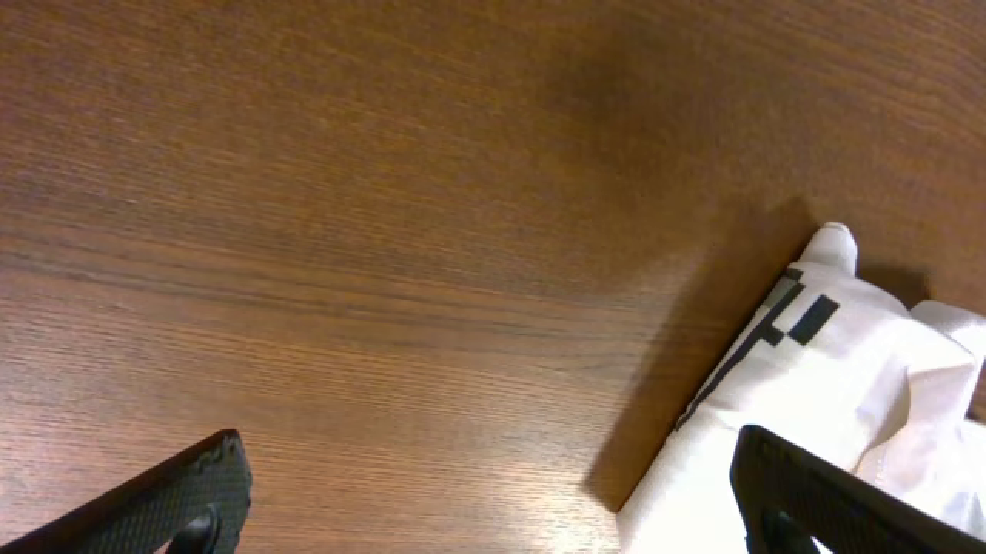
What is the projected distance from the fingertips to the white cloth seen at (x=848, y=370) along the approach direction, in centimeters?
14.2
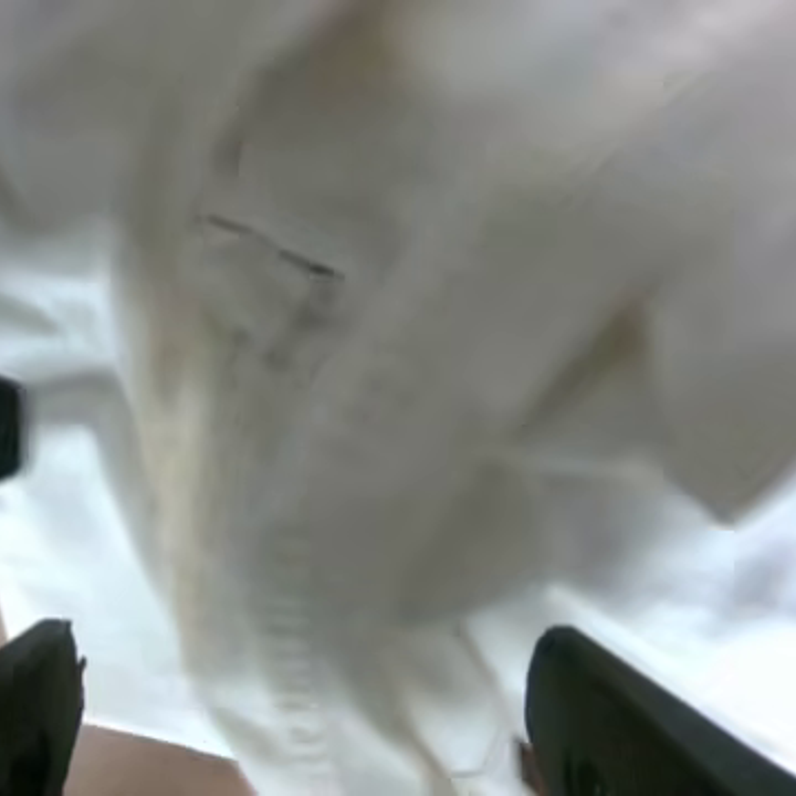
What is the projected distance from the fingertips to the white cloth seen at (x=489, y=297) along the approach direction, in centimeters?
5.3
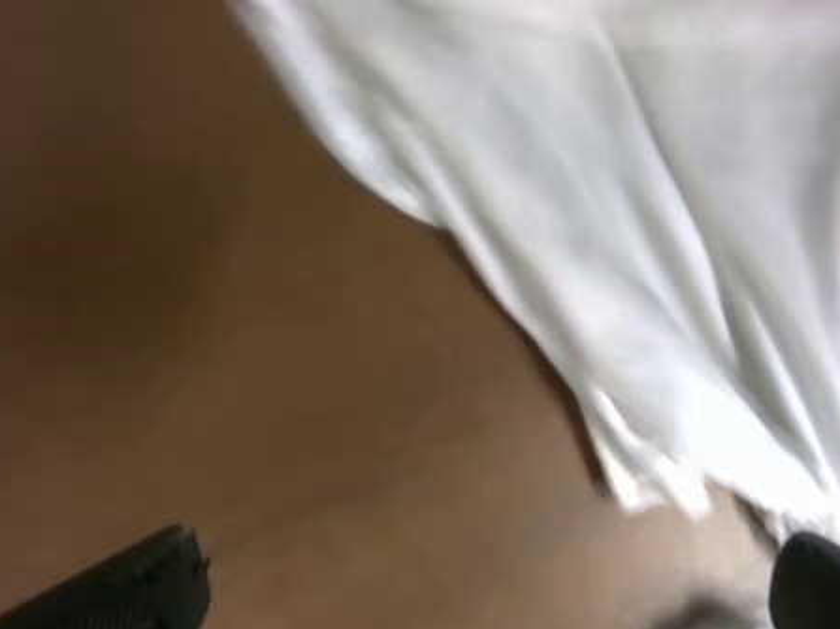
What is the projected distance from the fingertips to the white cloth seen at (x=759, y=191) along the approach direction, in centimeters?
21.5
